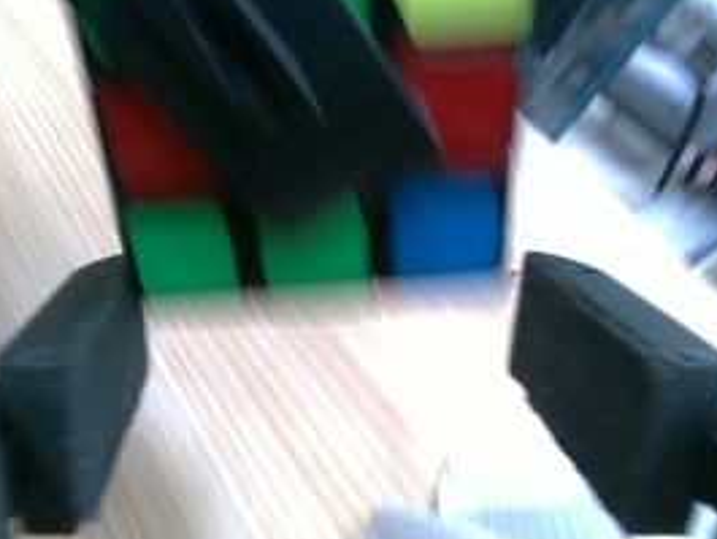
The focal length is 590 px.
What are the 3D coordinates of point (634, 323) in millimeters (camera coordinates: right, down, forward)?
(42, 8, 96)

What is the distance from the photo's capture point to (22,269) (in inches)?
6.58

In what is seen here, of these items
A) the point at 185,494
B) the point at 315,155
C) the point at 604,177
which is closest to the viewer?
the point at 315,155

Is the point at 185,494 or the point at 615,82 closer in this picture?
the point at 185,494

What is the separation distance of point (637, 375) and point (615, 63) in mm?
1863

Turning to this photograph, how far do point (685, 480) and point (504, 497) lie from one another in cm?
12.5

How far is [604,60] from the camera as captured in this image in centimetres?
170.3

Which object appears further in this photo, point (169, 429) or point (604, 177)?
point (604, 177)

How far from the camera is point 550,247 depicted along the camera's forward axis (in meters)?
0.367

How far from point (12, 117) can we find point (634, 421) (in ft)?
0.735

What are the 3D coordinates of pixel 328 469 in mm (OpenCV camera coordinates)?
(-9, 60, 177)

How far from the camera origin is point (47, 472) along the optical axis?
0.077 meters

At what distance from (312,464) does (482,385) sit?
9.2cm

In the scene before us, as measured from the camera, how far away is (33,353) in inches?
2.97

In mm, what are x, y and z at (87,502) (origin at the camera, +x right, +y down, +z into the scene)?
(-40, 34, 83)

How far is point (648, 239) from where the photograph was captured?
46.0 centimetres

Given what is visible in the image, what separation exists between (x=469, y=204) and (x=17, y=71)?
237 millimetres

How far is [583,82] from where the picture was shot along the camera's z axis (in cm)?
174.0

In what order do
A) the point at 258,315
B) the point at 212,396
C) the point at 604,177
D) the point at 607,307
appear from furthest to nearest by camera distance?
the point at 604,177 → the point at 258,315 → the point at 212,396 → the point at 607,307

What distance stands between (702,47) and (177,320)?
3.770 m

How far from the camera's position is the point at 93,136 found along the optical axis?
0.742 feet

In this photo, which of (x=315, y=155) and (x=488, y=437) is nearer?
(x=315, y=155)

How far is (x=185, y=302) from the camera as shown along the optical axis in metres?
0.076
